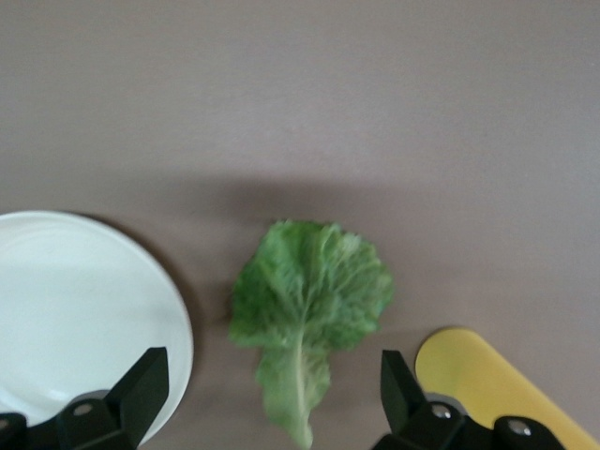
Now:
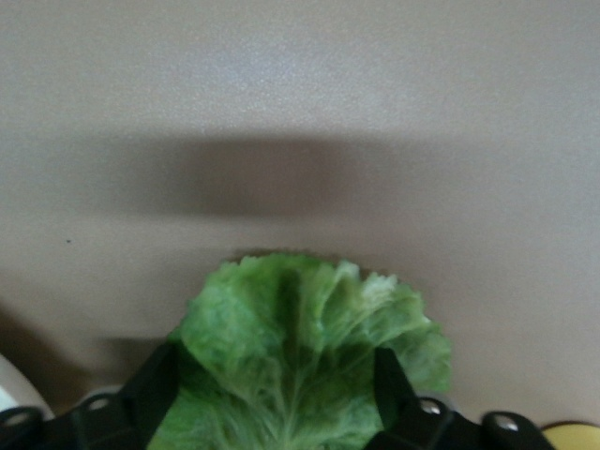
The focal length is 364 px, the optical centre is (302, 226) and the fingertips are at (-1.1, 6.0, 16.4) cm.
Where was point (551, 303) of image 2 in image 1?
[441, 256]
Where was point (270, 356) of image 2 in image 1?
[295, 273]
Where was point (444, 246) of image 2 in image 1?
[385, 223]
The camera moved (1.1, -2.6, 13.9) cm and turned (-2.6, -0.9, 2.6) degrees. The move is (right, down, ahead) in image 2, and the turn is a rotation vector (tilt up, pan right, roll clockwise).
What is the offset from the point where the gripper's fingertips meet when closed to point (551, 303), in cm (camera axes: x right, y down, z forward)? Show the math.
In image 1: (441, 256)
Lens distortion: small
Corrected for the turn = (441, 256) rotated by (2.6, 0.9, -2.6) degrees = (448, 233)
Disparity in x = 448 - 551 = -103 px
Pixels from centre = 448 - 302 = 146 px
Depth = (focal length * move right - pixels from centre * move ahead) / disparity = (364 * 1.1 - 146 * 13.9) / (-103) = (400.4 - 2029.4) / (-103) = -1629 / (-103) = 15.8 cm
Right of the camera ≈ 11.0 cm
Down from the camera ≈ 3.4 cm
Offset = (right, down, depth) - fingertips = (11.0, 3.4, 15.8) - (-1.1, 6.0, 16.4) = (12.1, -2.6, -0.6) cm
Would the fingertips close on that exact spot? no
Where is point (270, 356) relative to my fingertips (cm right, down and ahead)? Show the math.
In image 1: (295, 273)
Lens distortion: small
Corrected for the turn = (295, 273) rotated by (2.6, 0.9, -2.6) degrees = (302, 256)
Disparity in y = 256 - 356 = -100 px
Pixels from centre = 256 - 226 = 30 px
Depth = (focal length * move down - pixels from centre * move ahead) / disparity = (364 * (-2.6) - 30 * 13.9) / (-100) = (-946.4 - 417) / (-100) = -1363.4 / (-100) = 13.6 cm
Right of the camera = (x - centre x) * depth / focal length = (270 - 302) * 13.6 / 364 = -1.2 cm
Down from the camera = (y - centre y) * depth / focal length = (356 - 226) * 13.6 / 364 = 4.9 cm
Offset = (right, down, depth) - fingertips = (-1.2, 4.9, 13.6) - (-1.1, 6.0, 16.4) = (-0.1, -1.1, -2.8) cm
Would the fingertips close on that exact spot? maybe
